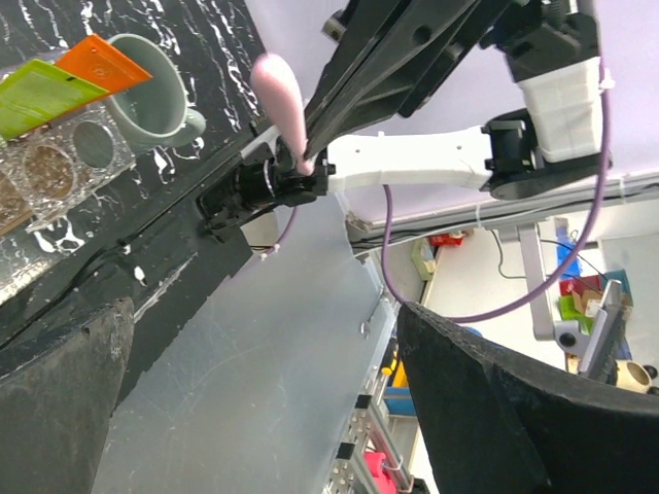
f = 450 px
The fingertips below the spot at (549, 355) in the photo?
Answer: No
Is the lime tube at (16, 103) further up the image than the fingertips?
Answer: Yes
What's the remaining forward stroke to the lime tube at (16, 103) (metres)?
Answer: About 0.155 m
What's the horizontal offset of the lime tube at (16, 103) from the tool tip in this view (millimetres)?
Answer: Left 149 mm
